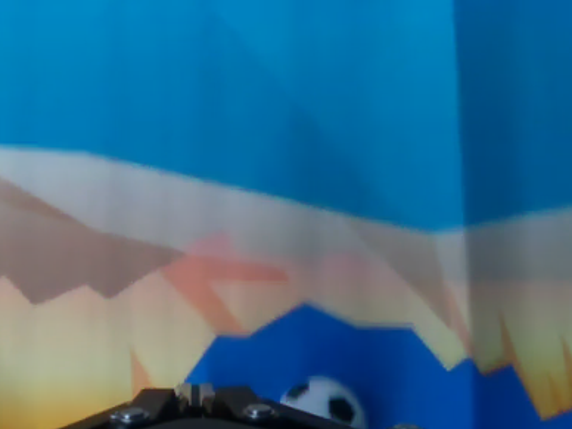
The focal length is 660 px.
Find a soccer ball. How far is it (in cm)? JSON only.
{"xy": [319, 397], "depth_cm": 24.8}
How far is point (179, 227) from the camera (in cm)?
28.1
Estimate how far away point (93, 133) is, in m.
0.28
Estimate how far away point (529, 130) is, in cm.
27.7
